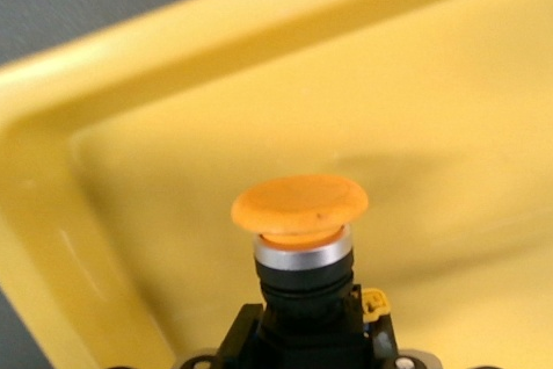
**What does the yellow button near (297, 211) measure lengthwise? Measure in metres.**
0.04 m

**closer one? the yellow tray / the yellow button near (297, 211)**
the yellow button

